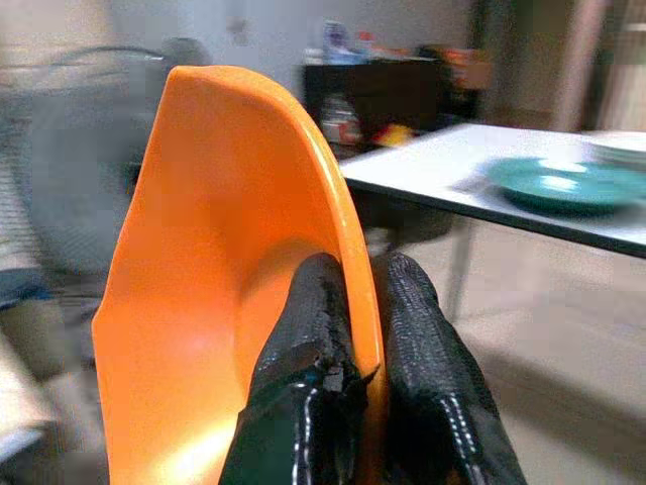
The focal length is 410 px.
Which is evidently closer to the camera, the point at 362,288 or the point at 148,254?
the point at 362,288

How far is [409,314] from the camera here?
0.224ft

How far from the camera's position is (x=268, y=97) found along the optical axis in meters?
0.094

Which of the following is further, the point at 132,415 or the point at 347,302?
the point at 132,415

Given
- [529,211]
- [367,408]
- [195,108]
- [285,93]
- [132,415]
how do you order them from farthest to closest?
1. [529,211]
2. [132,415]
3. [195,108]
4. [285,93]
5. [367,408]

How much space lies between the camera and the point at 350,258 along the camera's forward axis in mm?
72

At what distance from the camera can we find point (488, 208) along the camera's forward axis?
22.77 inches

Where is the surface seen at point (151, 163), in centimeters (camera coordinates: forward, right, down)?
(15.9, -6.6, -3.0)

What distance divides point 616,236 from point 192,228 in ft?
1.663

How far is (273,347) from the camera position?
6.5 cm

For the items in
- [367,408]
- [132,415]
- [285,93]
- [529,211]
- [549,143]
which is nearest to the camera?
[367,408]

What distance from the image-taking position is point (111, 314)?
19.7 centimetres

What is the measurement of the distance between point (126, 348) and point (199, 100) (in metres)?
0.127

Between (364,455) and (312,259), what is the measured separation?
0.036m

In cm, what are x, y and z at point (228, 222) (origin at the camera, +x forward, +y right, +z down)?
(16.3, -3.7, -0.7)

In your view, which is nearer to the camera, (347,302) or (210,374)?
(347,302)

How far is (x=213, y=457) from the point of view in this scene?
6.74 inches

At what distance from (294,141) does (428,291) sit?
4.4 centimetres

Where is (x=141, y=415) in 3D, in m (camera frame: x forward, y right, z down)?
(0.182, -0.080, 0.079)

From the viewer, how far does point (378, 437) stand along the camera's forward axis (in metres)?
0.064

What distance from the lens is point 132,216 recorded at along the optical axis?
179 mm

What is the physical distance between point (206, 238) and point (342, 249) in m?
0.115

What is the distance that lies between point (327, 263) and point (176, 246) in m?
0.121
